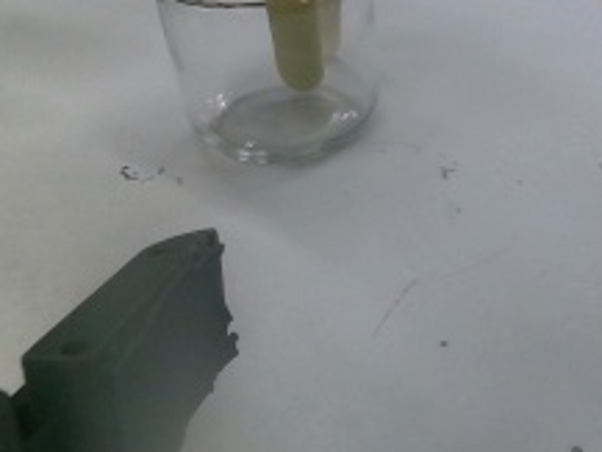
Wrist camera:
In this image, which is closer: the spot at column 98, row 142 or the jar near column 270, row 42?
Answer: It looks like the jar near column 270, row 42 is nearer.
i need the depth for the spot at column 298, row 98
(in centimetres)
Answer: It's 24cm away.
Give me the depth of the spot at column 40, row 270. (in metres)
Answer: Estimated at 0.22m.
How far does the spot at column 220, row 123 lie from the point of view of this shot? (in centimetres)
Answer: I'd estimate 25cm.
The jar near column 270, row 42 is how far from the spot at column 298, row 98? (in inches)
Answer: My estimate is 1in.
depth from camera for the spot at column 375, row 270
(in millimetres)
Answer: Estimated at 199mm.
